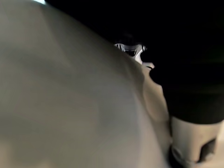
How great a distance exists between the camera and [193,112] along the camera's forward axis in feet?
0.316

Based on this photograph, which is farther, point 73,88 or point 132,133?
point 132,133

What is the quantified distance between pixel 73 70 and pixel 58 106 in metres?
0.031

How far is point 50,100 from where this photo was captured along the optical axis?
0.072 metres

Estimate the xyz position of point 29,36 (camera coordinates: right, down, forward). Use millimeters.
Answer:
(-73, -43, 89)

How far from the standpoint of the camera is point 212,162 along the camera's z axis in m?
0.120

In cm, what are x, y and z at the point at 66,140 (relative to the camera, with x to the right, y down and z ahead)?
(-3.0, 3.3, 6.6)

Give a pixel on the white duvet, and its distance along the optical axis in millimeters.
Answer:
(70, 105), 75 millimeters

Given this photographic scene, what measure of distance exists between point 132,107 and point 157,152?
0.059m

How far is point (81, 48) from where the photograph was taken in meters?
0.129

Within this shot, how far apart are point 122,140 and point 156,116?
4.3 cm

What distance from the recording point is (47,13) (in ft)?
0.389

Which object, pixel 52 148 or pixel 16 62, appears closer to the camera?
pixel 52 148

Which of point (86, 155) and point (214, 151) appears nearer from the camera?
point (86, 155)

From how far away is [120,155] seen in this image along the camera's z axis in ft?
0.333

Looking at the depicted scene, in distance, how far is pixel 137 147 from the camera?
0.112 metres

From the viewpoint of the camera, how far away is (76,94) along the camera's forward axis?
80 millimetres

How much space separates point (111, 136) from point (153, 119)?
0.045 metres
